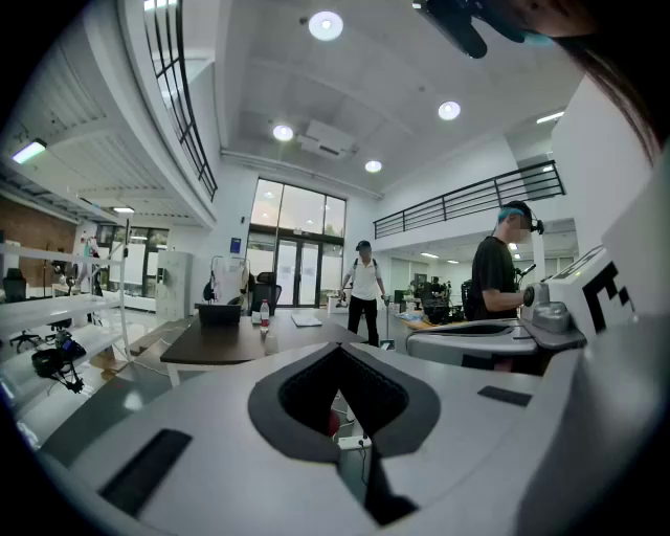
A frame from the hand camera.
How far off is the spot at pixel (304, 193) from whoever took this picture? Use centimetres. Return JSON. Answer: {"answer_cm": 531}
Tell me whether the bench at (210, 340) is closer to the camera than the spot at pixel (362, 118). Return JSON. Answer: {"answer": true}
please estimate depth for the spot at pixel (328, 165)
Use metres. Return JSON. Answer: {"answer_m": 4.94}
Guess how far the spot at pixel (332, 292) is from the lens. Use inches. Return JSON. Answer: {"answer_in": 222}
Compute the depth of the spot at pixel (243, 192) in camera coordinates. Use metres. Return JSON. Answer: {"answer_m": 4.06}
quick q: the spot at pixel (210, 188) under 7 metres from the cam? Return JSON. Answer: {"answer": true}
